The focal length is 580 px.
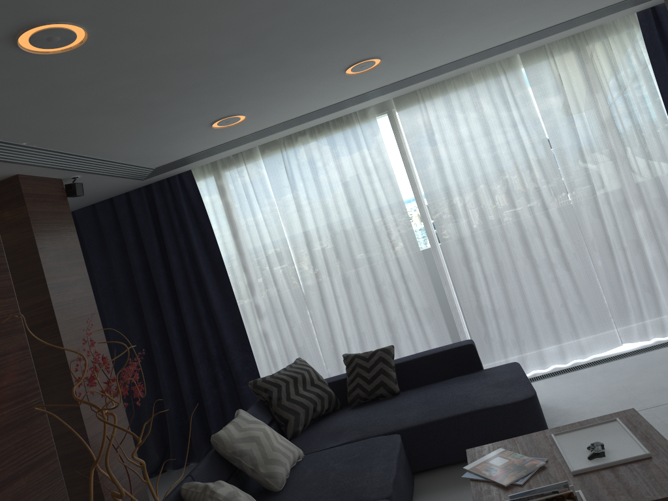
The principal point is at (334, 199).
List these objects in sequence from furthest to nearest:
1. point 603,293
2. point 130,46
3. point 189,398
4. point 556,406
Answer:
1. point 189,398
2. point 603,293
3. point 556,406
4. point 130,46

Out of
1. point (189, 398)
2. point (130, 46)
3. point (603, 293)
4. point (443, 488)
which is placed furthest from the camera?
point (189, 398)

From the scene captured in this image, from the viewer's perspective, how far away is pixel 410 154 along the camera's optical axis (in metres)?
5.20

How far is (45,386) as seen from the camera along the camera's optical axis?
369 cm

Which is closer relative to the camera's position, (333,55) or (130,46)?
(130,46)

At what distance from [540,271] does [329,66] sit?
253cm

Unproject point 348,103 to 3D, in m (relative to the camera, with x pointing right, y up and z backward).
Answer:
(0.12, 0.77, -4.65)

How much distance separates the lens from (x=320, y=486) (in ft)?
9.72

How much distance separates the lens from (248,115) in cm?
412

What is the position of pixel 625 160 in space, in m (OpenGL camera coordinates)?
(2.37, 0.32, -4.68)

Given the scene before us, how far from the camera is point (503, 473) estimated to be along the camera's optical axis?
7.89ft

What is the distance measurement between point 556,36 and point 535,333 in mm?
2410

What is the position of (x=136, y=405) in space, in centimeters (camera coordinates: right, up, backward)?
(-183, -190, -532)

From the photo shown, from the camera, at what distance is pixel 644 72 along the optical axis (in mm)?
4665

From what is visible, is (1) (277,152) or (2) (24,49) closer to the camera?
(2) (24,49)

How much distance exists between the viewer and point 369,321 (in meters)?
5.04

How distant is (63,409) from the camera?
3.66 metres

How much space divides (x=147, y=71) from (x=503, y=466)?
2.43m

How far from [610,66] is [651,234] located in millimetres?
1399

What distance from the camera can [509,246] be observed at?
4801mm

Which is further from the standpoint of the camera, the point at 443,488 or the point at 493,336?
the point at 493,336

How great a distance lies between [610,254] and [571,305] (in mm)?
517

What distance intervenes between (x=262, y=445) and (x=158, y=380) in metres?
2.48
